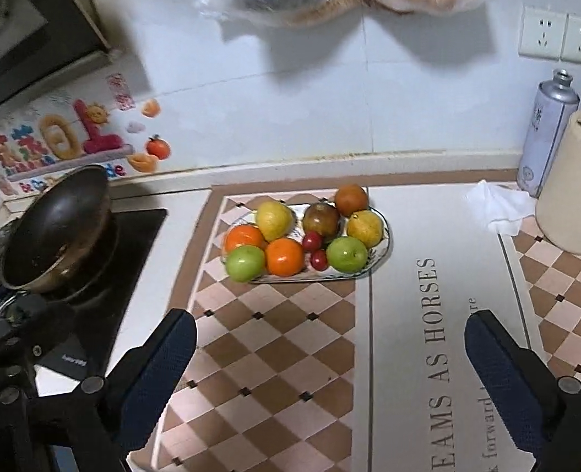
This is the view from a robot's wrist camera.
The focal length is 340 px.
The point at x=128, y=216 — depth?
71.5 centimeters.

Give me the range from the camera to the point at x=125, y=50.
49.4 centimeters.

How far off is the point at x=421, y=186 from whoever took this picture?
59.6 centimeters.

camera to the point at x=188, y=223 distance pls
66.0 centimeters.

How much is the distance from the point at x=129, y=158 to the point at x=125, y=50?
26.4 centimeters.

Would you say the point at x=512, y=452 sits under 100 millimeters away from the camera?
No.

